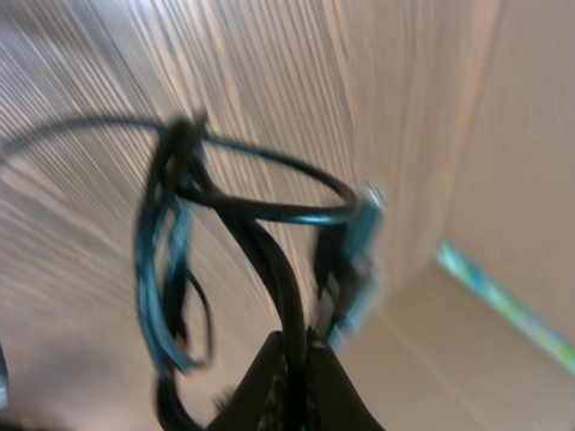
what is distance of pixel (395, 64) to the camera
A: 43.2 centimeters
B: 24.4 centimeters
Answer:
A
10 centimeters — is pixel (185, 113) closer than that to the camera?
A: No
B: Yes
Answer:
A
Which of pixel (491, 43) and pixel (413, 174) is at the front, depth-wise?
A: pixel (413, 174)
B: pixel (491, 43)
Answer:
B
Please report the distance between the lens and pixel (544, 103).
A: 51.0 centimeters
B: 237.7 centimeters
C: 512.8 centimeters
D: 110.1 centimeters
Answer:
A
